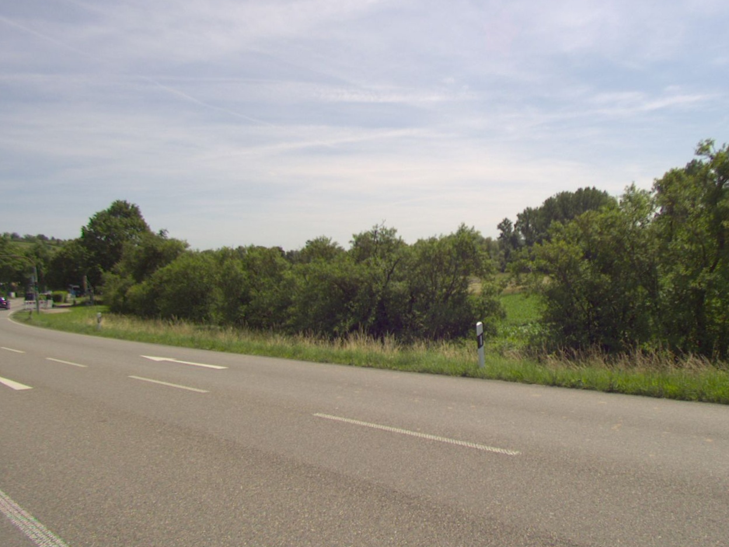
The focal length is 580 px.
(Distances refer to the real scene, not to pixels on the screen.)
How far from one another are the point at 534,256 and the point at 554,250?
1857mm

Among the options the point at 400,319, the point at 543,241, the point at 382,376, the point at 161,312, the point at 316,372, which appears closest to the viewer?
the point at 382,376

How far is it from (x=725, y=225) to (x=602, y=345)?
15.0 ft

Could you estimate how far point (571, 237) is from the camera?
59.2 ft

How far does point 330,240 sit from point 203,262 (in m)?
19.8

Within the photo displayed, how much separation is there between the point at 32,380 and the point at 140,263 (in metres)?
39.0

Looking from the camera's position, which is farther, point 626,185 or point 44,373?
point 626,185

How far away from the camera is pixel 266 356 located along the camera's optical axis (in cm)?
1618

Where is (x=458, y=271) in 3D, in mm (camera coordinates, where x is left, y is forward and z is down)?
(-3782, 23102, -72)

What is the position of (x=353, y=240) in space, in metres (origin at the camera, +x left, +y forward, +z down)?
(0.45, 25.20, -1.35)

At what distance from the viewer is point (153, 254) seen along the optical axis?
48656 millimetres

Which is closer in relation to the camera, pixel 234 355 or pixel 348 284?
pixel 234 355

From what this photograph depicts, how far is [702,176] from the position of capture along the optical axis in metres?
15.4

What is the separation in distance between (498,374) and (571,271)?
7.71m

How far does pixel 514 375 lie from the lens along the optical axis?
10.3m

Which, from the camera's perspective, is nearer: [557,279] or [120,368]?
[120,368]

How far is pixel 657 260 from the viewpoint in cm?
1539

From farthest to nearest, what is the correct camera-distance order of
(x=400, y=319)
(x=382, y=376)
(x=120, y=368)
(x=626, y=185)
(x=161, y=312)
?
(x=161, y=312) > (x=400, y=319) > (x=626, y=185) > (x=120, y=368) > (x=382, y=376)

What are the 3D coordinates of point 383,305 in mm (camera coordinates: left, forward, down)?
(-830, 24286, 1294)

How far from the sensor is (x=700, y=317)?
14.7m

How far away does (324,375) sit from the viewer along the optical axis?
1179 centimetres

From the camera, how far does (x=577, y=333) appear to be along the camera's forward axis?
56.7 ft

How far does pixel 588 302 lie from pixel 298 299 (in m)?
12.4
